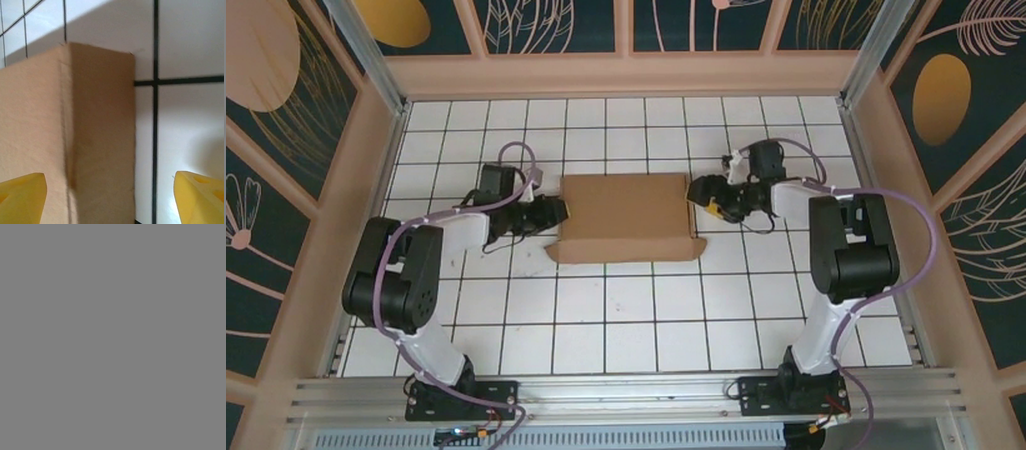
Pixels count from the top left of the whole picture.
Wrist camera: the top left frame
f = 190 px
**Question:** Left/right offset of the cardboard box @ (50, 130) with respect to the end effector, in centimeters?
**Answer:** Left 3.5 centimeters

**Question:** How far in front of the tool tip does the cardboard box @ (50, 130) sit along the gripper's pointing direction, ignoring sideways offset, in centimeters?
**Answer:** 2.4 centimeters

